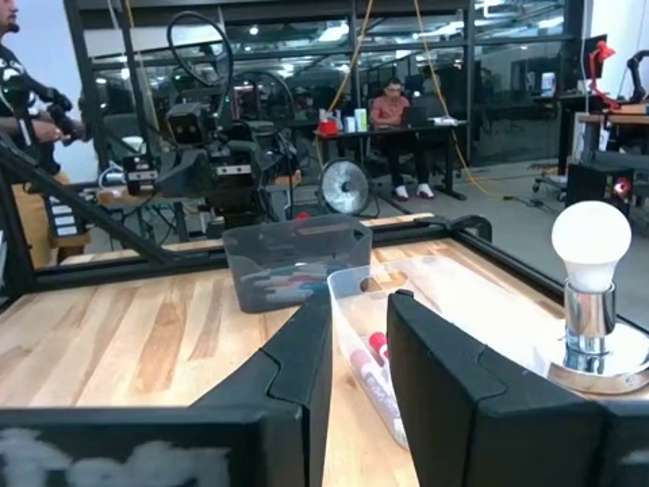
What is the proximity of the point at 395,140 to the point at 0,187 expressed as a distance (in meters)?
3.525

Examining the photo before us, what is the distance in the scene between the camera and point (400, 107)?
11.887 ft

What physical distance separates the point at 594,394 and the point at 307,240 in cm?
33.8

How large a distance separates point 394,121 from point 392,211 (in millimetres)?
747

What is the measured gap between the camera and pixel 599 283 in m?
0.367

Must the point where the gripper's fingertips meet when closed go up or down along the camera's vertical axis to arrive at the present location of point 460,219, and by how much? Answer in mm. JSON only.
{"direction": "up", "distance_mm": 60}

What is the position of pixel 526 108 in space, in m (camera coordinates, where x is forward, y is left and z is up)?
(4.329, -2.008, 1.337)

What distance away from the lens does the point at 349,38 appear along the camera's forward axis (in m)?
3.794

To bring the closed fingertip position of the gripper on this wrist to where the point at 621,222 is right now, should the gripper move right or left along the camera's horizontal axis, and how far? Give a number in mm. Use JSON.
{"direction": "right", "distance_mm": 230}

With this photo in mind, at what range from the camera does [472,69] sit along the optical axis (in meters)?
4.146

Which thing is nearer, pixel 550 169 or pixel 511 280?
pixel 511 280

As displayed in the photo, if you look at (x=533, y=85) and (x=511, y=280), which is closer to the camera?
(x=511, y=280)

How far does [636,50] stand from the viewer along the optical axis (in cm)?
342.8

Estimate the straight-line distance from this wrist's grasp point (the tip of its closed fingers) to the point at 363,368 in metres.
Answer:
0.314

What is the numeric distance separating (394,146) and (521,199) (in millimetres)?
1278

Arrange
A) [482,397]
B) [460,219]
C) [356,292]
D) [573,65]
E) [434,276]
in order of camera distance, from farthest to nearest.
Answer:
[573,65] → [460,219] → [434,276] → [356,292] → [482,397]

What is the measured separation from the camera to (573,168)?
10.800 ft

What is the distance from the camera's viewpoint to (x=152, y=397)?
0.419 m

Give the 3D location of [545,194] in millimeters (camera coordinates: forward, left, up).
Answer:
(4096, -2073, 464)

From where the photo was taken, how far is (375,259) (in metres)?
0.727

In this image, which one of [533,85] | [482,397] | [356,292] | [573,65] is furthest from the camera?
[533,85]

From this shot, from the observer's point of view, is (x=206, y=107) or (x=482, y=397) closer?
(x=482, y=397)

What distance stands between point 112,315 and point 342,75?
11.999ft

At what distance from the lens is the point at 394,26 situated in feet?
12.725

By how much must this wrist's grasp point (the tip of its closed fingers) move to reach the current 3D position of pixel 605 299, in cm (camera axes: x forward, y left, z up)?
(26.1, -22.7, -3.0)

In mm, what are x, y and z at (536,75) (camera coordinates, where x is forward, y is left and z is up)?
(4210, -2049, 1631)

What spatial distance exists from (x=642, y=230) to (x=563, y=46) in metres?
1.950
